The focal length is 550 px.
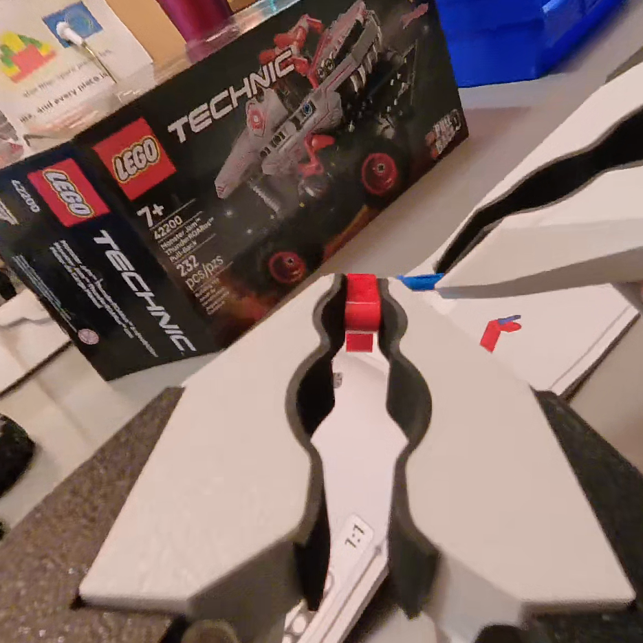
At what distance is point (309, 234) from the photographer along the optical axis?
0.365 metres

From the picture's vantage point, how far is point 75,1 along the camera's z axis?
408mm

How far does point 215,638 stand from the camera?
0.193ft

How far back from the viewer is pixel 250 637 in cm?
7.1

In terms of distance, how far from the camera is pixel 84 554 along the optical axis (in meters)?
0.070

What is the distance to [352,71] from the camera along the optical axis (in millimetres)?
355

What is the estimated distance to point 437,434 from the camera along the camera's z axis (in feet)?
0.280

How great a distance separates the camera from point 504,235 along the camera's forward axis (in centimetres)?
13.3
